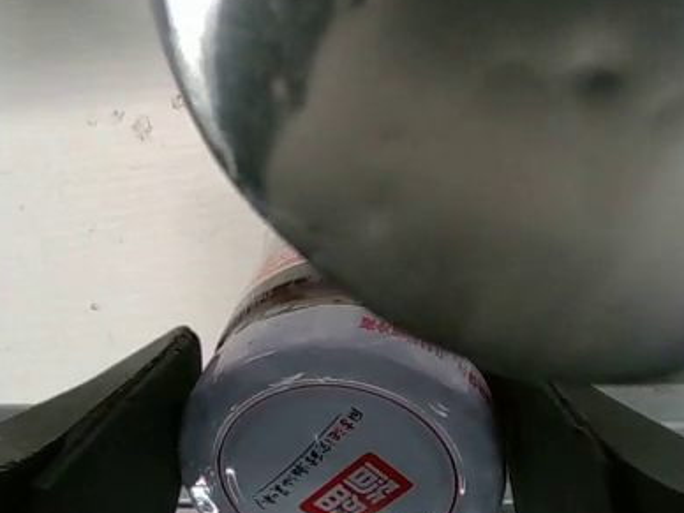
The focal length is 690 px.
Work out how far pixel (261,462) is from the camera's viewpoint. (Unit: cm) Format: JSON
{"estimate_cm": 11.9}
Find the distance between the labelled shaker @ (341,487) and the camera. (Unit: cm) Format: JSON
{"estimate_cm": 11.8}
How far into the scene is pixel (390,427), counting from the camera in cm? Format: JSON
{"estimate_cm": 11.2}
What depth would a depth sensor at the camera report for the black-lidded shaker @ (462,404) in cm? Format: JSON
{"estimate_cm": null}
